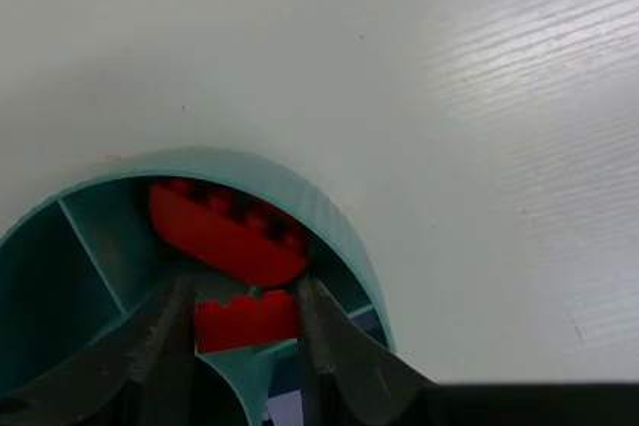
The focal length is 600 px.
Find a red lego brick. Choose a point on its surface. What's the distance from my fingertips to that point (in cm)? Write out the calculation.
Where the fingertips would meet: at (246, 291), depth ≈ 14.9 cm
Red lego brick: at (249, 322), depth ≈ 13.4 cm
Ahead = object depth - fingertip depth = 13.4 - 14.9 = -1.5 cm
Right of the fingertips ≈ 0.1 cm
Down from the fingertips ≈ 0.5 cm
Straight-line distance = sqrt(ahead^2 + right^2 + down^2) = sqrt((-1.5)^2 + 0.1^2 + 0.5^2) = 1.6 cm
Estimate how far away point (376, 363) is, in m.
0.089
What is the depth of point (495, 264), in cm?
27.1
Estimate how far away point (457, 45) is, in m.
0.252
